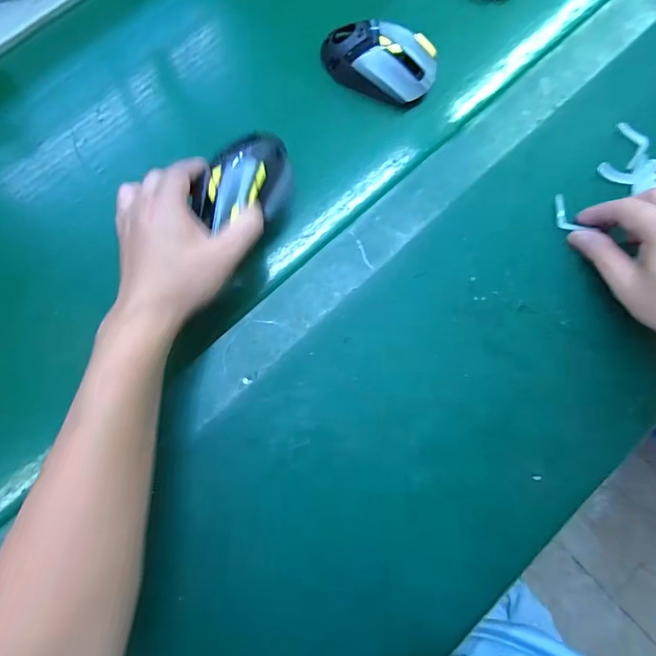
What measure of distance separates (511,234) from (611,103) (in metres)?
0.183

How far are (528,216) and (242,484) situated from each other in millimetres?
347

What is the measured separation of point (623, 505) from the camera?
1.011 meters

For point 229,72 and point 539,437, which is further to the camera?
point 229,72

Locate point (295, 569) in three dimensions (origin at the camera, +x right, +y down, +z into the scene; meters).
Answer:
(-0.028, 0.188, 0.345)

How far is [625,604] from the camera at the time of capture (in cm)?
98.1

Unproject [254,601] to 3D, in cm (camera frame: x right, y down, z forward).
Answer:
(-5.9, 20.7, 33.5)

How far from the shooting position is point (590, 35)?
43.8cm

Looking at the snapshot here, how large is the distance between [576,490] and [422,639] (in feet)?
0.551

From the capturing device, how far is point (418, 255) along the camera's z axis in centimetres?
38.2

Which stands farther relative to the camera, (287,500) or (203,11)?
(203,11)

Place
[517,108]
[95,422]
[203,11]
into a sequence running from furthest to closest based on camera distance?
1. [203,11]
2. [517,108]
3. [95,422]

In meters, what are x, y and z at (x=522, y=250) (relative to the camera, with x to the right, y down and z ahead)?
(0.174, -0.073, 0.389)

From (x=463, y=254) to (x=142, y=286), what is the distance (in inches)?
10.84

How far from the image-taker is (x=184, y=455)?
33.9cm

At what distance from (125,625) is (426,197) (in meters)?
0.403

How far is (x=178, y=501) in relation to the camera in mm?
330

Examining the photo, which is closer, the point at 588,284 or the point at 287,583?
the point at 287,583

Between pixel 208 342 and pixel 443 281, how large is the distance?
0.214m

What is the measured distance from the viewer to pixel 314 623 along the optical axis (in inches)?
13.39

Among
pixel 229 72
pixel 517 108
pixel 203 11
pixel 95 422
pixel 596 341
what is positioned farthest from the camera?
pixel 229 72

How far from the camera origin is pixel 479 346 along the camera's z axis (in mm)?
371

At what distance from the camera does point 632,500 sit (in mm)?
1004
